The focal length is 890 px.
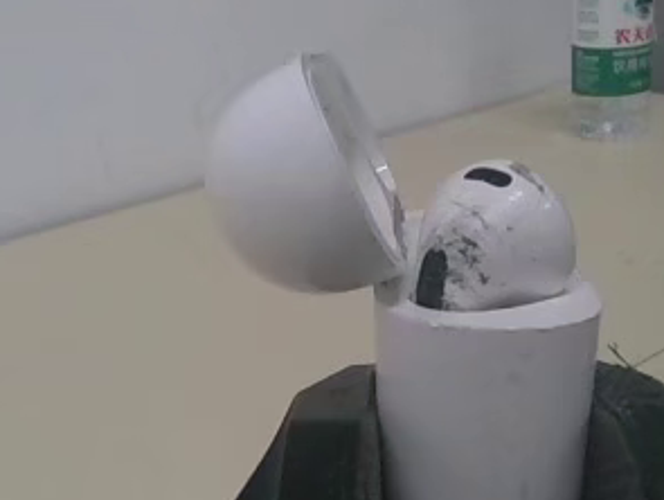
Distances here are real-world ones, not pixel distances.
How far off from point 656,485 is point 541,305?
1.8 centimetres

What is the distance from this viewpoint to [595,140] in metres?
0.72

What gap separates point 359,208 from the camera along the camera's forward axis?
0.07 metres

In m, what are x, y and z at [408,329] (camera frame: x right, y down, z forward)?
(0.007, 0.007, 0.075)

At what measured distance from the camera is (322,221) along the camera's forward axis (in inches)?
2.81

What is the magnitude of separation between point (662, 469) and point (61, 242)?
23.08 inches

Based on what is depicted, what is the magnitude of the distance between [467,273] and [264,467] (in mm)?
23

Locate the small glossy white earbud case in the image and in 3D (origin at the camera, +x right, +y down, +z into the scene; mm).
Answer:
(485, 433), at (13, 16, 74)

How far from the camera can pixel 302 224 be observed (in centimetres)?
7.1

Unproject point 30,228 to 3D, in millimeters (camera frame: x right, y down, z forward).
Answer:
(-219, -14, 666)

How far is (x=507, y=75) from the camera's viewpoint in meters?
0.89

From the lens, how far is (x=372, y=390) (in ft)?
0.27

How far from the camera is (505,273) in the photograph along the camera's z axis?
0.07 metres

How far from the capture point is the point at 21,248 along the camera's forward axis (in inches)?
23.97

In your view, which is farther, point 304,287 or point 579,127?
point 579,127
